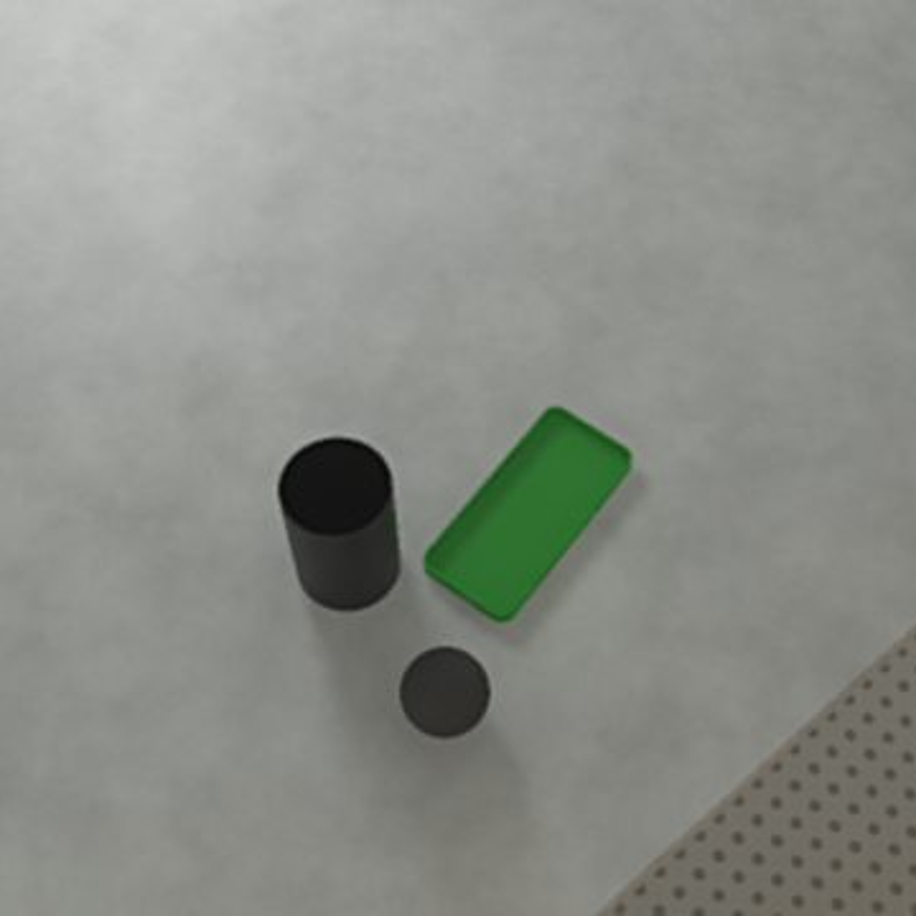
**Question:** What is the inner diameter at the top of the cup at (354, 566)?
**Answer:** ~0.068 m.

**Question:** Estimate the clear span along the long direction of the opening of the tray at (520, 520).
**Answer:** ~0.152 m.

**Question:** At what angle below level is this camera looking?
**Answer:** ~60°.

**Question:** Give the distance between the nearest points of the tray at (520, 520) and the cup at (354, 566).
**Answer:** ~0.015 m.

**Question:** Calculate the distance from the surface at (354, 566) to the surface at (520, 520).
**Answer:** ~0.139 m.

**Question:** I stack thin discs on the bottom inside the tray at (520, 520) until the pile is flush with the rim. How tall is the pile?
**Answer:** ~0.009 m.

